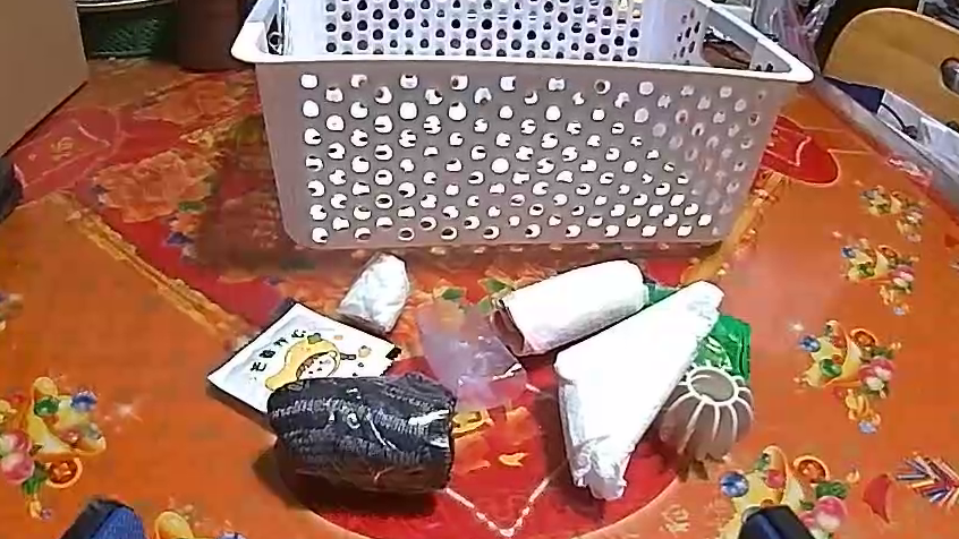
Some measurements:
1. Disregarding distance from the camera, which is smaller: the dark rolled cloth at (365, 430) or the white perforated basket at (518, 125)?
The dark rolled cloth.
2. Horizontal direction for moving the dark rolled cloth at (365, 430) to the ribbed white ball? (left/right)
Right.
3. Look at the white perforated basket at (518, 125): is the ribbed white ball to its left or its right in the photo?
Right.
